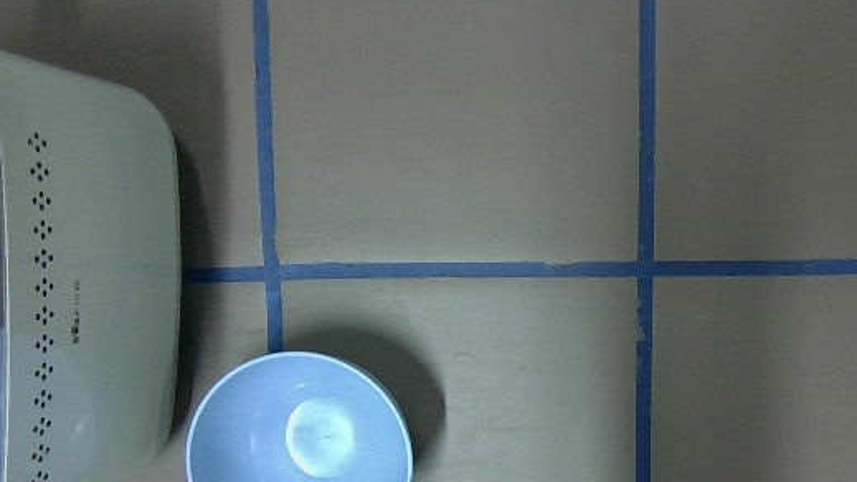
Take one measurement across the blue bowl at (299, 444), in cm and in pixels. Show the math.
Physical size ≈ 13.7 cm
Edges: (187, 461), (411, 461)
Size in pixels = 411 − 187 = 224 px
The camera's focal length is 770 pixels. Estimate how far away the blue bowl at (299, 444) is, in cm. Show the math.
Depth = focal length × physical size / size in pixels = 770 × 13.7 / 224 = 47.1 cm
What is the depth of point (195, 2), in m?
0.47
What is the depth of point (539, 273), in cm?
49.4
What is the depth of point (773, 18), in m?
0.46
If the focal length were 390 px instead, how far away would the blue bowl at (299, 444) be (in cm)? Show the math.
Depth = focal length × physical size / size in pixels = 390 × 13.7 / 224 = 23.9 cm
